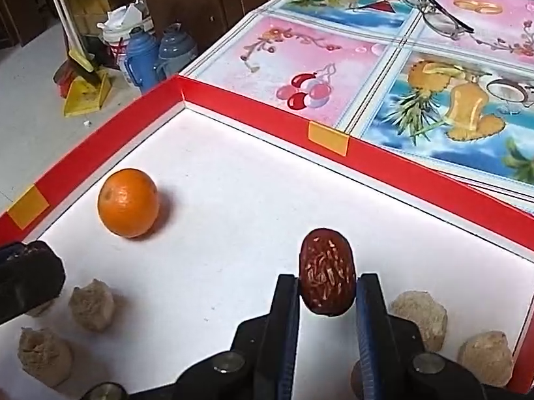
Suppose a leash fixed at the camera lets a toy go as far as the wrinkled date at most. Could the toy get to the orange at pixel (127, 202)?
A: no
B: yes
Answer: A: no
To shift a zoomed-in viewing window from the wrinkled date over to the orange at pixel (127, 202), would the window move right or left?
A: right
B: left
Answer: B: left
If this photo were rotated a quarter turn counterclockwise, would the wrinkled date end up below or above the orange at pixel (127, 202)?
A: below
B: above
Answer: B: above
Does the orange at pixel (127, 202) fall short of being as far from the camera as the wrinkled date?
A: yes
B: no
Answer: B: no
